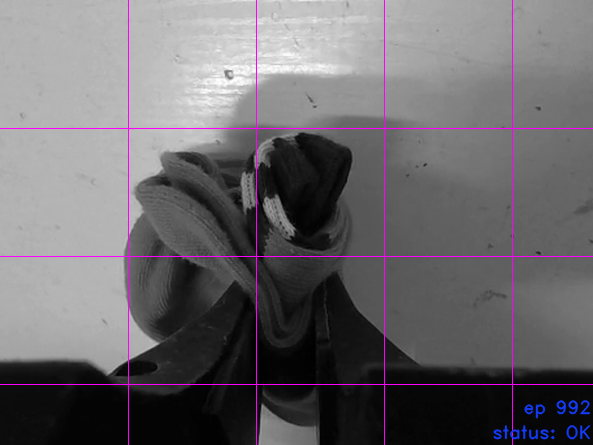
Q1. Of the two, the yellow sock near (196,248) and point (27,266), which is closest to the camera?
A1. yellow sock near (196,248)

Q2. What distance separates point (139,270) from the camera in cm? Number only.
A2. 17.5

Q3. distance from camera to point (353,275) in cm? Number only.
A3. 16.9

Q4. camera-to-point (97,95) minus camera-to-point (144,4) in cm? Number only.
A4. 2.4

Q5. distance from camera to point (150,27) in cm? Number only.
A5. 14.7

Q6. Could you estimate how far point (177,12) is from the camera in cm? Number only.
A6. 14.2

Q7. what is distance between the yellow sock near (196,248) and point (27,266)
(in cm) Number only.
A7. 13.5

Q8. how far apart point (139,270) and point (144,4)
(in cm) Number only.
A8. 8.5

